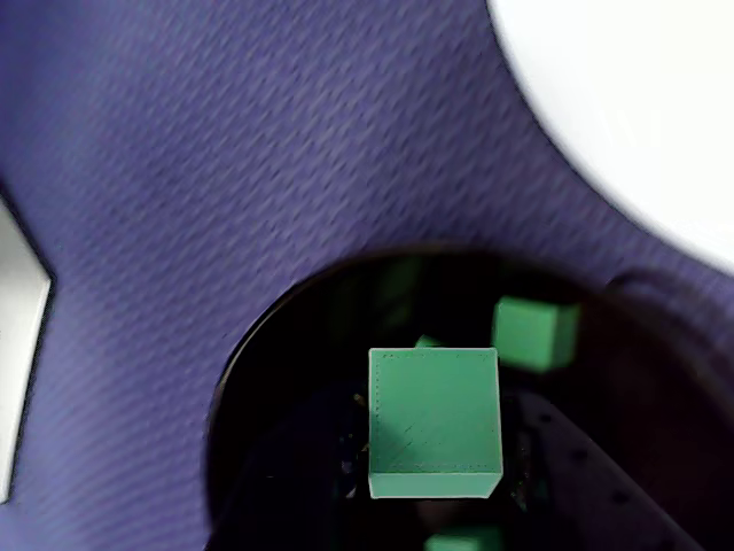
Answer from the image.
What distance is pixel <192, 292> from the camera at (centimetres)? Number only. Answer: 25.6
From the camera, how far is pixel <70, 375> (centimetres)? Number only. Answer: 29.0
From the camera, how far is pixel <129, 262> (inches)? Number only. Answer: 10.7
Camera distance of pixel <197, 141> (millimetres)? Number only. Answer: 253
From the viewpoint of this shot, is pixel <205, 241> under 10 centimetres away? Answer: no
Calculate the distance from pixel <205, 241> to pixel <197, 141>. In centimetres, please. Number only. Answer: 4.4
